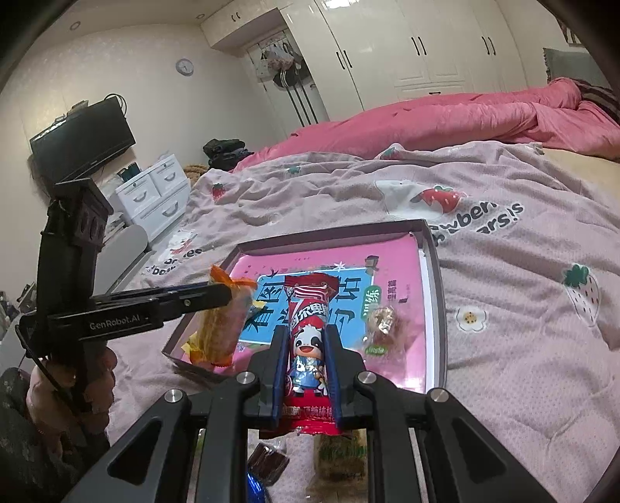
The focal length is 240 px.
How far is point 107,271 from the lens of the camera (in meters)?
0.94

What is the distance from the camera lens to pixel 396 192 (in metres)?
0.35

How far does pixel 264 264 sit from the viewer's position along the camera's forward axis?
1.212 feet

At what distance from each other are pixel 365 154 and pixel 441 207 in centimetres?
36.6

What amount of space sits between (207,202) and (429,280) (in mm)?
701

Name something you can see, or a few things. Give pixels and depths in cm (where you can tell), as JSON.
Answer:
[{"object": "shallow dark-rimmed box", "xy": [436, 271], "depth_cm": 21.1}, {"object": "red cow-print snack stick", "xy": [308, 329], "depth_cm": 11.5}, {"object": "clear wrapped sweet", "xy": [382, 323]}]

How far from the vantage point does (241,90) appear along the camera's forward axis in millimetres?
2362

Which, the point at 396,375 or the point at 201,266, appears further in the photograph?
the point at 201,266

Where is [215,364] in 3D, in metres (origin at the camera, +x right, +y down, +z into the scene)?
(-0.087, 0.089, 0.202)

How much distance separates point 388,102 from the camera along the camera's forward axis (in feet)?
6.17

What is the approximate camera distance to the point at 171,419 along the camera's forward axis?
0.174ft

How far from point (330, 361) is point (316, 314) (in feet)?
0.12

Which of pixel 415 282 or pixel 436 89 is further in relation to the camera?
pixel 436 89

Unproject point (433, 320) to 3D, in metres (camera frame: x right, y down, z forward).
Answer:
(0.116, 0.045, 0.193)

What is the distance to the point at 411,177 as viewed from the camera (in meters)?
0.38

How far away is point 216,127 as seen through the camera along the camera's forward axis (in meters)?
2.07

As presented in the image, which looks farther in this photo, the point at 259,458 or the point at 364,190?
the point at 364,190
